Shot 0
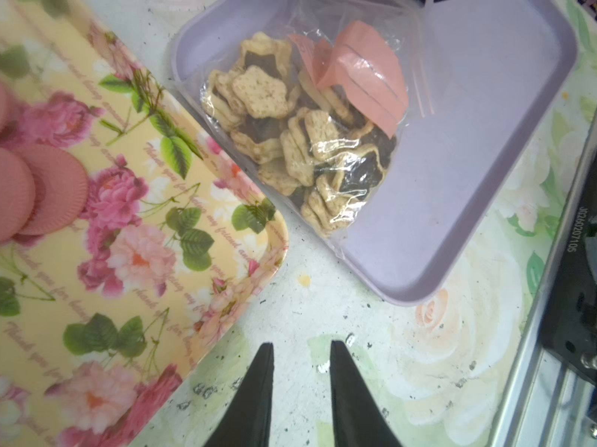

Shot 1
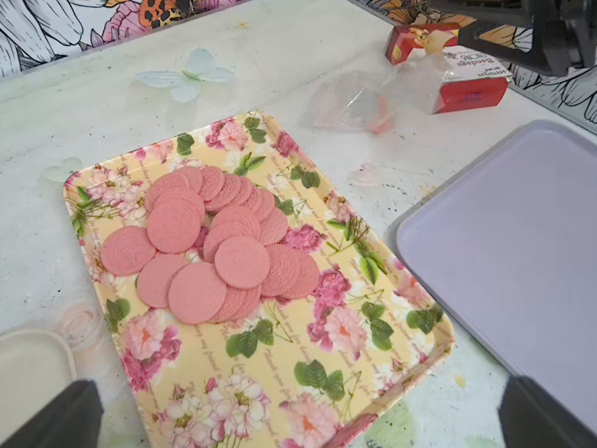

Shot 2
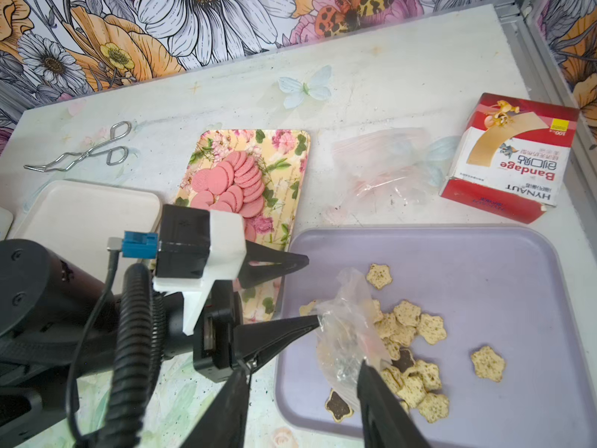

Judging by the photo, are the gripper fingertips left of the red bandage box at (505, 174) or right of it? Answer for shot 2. left
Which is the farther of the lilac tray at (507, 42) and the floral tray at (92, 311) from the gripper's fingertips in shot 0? lilac tray
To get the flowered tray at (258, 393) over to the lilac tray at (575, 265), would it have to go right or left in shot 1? right
